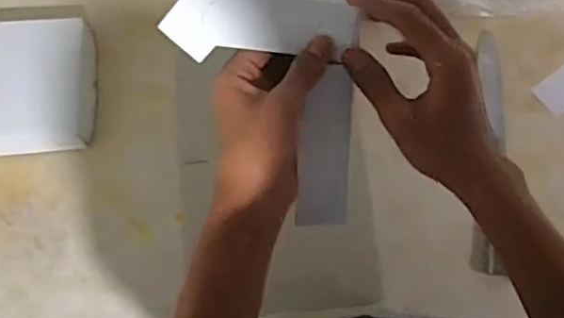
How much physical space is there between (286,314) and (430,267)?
183 millimetres

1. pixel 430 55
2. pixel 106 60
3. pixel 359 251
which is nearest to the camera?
pixel 430 55

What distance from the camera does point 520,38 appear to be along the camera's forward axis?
77.7 centimetres

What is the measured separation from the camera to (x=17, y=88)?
781 mm

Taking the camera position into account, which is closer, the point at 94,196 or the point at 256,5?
the point at 256,5

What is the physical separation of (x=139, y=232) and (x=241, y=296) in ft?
1.190

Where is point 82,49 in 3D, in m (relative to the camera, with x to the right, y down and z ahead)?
(-0.261, -0.143, 0.797)

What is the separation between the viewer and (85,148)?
0.788 m

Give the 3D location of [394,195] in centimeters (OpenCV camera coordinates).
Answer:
(14.0, 4.6, 75.1)

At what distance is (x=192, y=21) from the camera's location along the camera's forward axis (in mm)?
431

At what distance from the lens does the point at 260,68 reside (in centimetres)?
43.8

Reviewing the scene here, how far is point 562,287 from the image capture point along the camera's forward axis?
411 millimetres

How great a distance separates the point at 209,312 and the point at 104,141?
0.438 m

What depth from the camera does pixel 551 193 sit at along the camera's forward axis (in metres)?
0.734

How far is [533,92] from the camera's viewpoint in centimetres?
77.6

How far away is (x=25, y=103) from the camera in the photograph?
782mm

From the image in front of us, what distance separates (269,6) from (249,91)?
6.1 cm

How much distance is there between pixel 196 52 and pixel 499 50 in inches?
19.15

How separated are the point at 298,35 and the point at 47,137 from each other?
1.575 ft

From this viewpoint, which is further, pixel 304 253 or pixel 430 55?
pixel 304 253

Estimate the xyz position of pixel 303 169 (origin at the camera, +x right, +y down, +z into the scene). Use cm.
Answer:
(1.6, 0.8, 44.6)

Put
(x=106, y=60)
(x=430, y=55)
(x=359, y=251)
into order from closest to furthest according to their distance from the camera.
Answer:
(x=430, y=55) → (x=359, y=251) → (x=106, y=60)

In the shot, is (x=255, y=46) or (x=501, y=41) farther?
(x=501, y=41)
